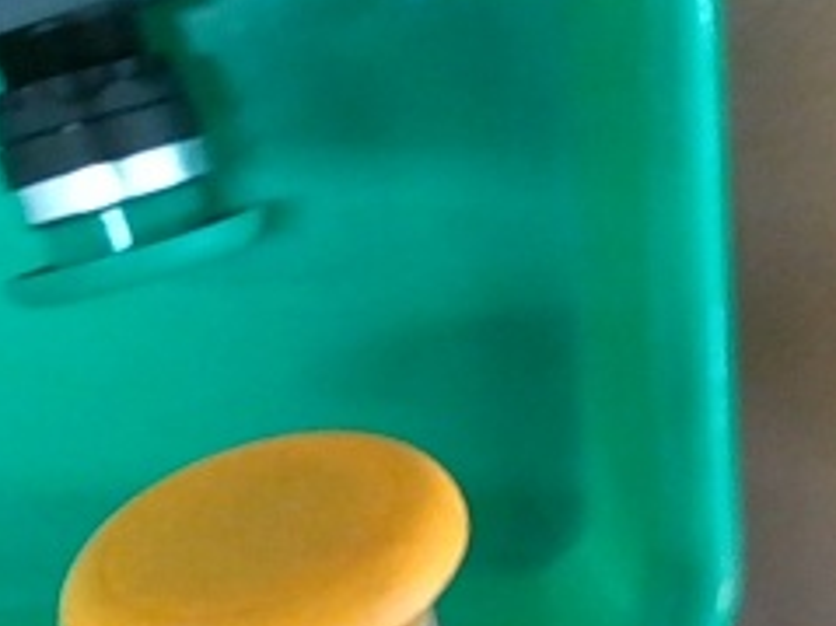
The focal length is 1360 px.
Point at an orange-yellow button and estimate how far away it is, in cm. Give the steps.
Pixel: (278, 564)
Endpoints: (71, 573), (452, 573)
Span in pixels = 452 - 71 = 381 px
Actual span ≈ 3.6 cm
Depth = focal length · actual span / span in pixels = 1360 · 3.6 / 381 = 12.9 cm
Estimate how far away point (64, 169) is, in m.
0.189
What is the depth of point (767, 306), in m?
0.222
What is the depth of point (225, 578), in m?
0.125
